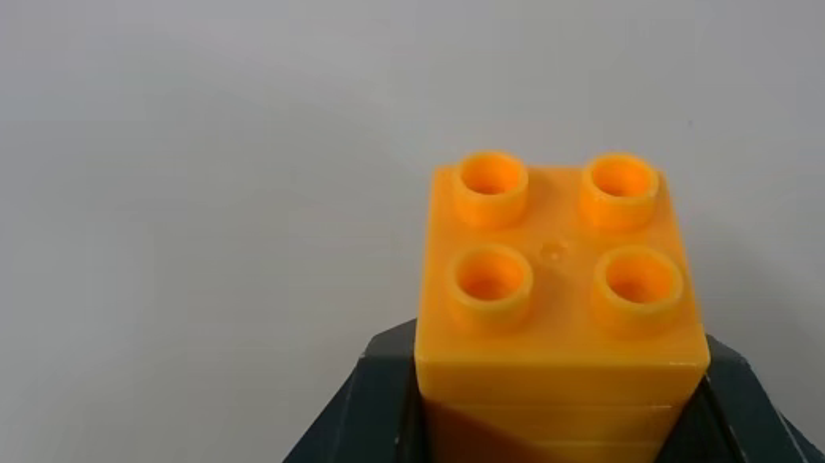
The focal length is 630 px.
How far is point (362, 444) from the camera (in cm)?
6.3
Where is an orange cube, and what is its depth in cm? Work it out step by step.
Location: (560, 344)
Edge pixels: (418, 322), (700, 322)
Size in pixels = 700 − 418 = 282 px
True size ≈ 3.2 cm
Distance = focal length × true size / size in pixels = 630 × 3.2 / 282 = 7.1 cm
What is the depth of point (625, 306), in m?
0.067
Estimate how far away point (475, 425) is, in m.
0.076
